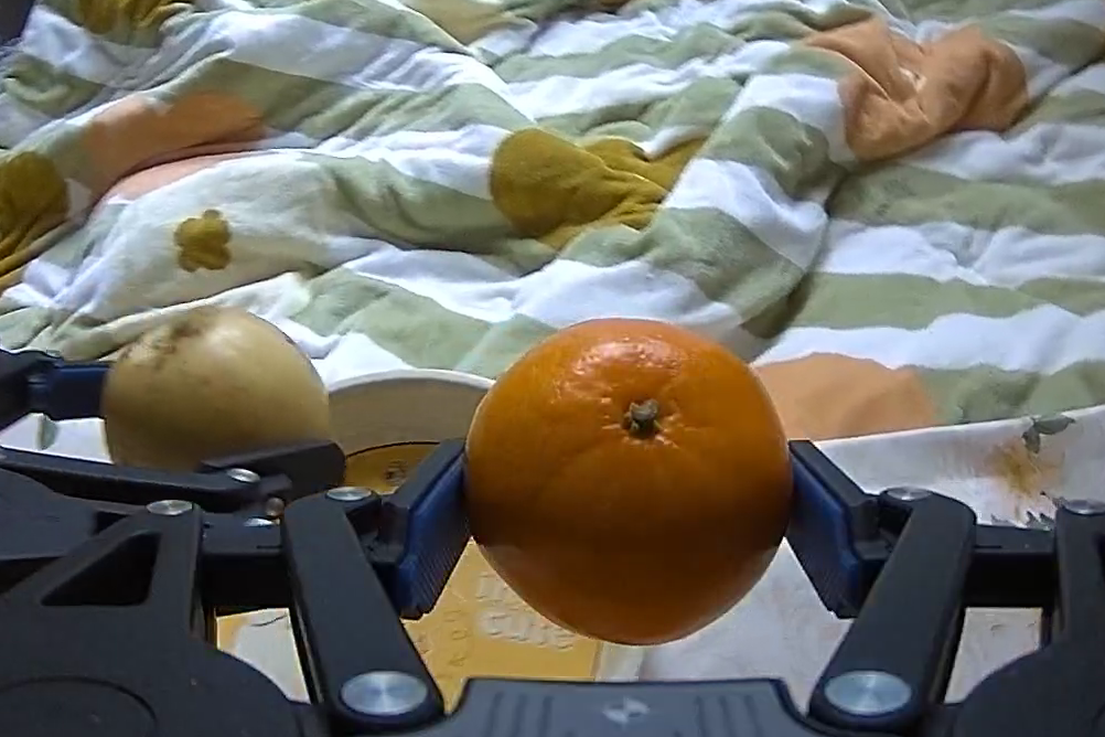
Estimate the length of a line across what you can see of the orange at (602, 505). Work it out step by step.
Actual size ~ 5.0 cm
Endpoints: (516, 592), (744, 364)
Apparent size = sqrt((744 - 516)**2 + (592 - 364)**2) = 322 px
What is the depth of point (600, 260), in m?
0.592
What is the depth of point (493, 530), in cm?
11.7
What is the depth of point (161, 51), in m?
0.886
